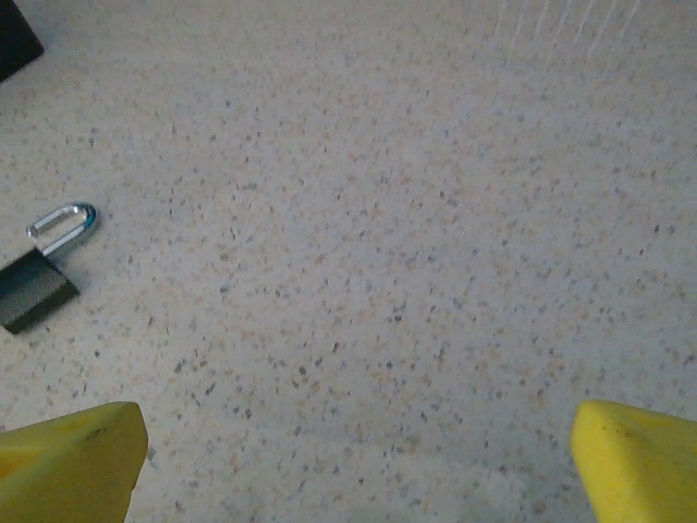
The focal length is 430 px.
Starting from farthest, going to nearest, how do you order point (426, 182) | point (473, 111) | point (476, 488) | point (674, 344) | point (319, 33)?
point (319, 33) → point (473, 111) → point (426, 182) → point (674, 344) → point (476, 488)

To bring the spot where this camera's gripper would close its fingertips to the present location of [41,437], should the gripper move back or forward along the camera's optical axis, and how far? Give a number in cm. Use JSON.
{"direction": "back", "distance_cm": 1.8}

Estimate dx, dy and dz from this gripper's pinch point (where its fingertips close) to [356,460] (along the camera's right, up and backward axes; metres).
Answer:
(0.001, -0.031, -0.051)

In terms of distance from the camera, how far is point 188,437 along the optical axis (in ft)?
0.49

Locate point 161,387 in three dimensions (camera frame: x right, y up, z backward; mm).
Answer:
(-71, -46, -160)

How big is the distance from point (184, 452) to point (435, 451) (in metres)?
0.09

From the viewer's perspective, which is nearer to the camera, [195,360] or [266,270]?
[195,360]

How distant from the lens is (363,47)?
0.29m

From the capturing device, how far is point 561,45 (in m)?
0.29

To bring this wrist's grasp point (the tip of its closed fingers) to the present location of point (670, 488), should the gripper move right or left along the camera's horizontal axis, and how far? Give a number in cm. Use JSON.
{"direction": "right", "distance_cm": 4.9}

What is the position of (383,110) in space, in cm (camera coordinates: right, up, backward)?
(2.0, 9.1, -25.1)

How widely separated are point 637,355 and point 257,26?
0.31 metres

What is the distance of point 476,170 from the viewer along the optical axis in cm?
22.1

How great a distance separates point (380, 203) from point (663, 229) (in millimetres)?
133

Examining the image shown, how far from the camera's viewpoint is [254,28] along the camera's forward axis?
309mm

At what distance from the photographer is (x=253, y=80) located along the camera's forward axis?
0.27 metres

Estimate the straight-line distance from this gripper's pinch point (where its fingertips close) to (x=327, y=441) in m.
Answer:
0.06

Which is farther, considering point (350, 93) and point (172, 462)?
point (350, 93)

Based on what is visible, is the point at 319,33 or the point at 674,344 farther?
the point at 319,33

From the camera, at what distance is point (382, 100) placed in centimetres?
25.6

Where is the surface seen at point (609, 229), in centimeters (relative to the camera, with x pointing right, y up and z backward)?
(12.1, 1.7, -19.8)

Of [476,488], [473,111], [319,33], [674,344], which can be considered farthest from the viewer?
[319,33]

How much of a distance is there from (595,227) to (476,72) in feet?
0.44

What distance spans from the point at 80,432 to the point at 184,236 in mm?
134

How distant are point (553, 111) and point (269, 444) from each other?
23.4 centimetres

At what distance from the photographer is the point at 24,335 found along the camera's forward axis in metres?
0.17

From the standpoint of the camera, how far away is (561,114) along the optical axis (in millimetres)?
245
